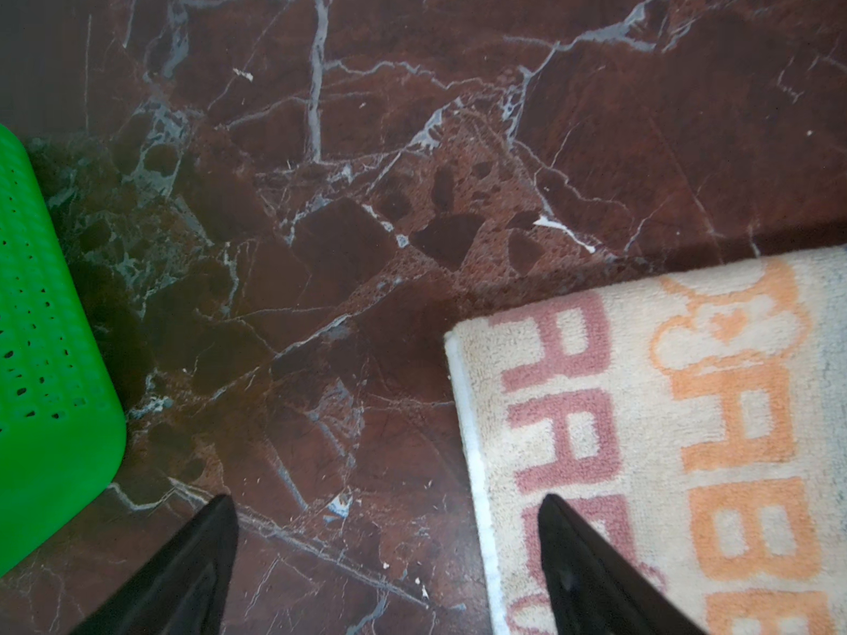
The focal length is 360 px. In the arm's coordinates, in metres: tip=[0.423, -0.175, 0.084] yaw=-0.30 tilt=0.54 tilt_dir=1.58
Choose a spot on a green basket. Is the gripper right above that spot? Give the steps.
Green basket: at (0, 418)
Spot straight below the gripper: (413, 436)
Offset right in the image ~ -0.142 m
Offset up in the image ~ 0.018 m
Image right, in the arm's axes = (cos(yaw), sin(yaw)) = (cos(-0.30), sin(-0.30)) = (0.955, -0.296)
Image up, in the arm's axes = (-sin(yaw), cos(yaw)) = (0.296, 0.955)
Move = offset right * image right + offset up * image up = -0.142 * (0.955, -0.296) + 0.018 * (0.296, 0.955) = (-0.130, 0.059) m
Target = tip + move = (0.423, -0.175) + (-0.130, 0.059) = (0.293, -0.116) m
Distance to move = sqrt((-0.130)**2 + 0.059**2) = 0.143 m
Lined up (within 0.02 m)? 0.143 >= 0.02, so no
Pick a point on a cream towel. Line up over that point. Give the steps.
Cream towel: at (697, 400)
Spot straight below the gripper: (413, 436)
Offset right in the image ~ 0.112 m
Offset up in the image ~ 0.020 m
Image right, in the arm's axes = (cos(yaw), sin(yaw)) = (cos(-0.30), sin(-0.30)) = (0.955, -0.296)
Image up, in the arm's axes = (-sin(yaw), cos(yaw)) = (0.296, 0.955)
Move = offset right * image right + offset up * image up = 0.112 * (0.955, -0.296) + 0.020 * (0.296, 0.955) = (0.113, -0.014) m
Target = tip + move = (0.423, -0.175) + (0.113, -0.014) = (0.536, -0.189) m
Distance to move = sqrt(0.113**2 + (-0.014)**2) = 0.114 m
Lined up before the move (within 0.02 m)? 0.114 >= 0.02, so no
